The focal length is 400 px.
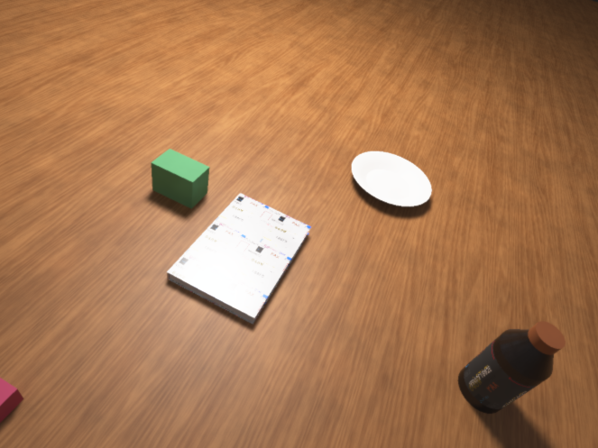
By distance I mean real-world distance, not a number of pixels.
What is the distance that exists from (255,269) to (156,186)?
0.206m

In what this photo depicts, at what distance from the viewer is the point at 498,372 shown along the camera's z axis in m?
0.434

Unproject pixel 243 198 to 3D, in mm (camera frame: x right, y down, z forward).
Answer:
(-85, -39, 617)

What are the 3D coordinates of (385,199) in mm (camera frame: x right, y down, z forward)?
(149, -42, 692)

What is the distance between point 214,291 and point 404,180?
0.438 meters

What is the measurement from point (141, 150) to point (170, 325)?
332 mm

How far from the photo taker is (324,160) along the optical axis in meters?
0.760

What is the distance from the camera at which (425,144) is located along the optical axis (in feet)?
2.893

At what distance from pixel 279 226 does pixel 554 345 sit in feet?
1.181

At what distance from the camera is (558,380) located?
531 millimetres

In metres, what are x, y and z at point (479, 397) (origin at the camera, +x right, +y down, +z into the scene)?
(0.207, 0.199, 0.466)

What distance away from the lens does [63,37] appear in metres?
0.866

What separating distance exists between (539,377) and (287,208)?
0.395 meters

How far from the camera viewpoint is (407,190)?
2.435ft

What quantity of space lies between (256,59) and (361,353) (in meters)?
0.776

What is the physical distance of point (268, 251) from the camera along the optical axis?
0.556 m

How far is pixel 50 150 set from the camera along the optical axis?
2.039ft

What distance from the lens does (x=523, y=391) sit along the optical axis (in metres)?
0.433
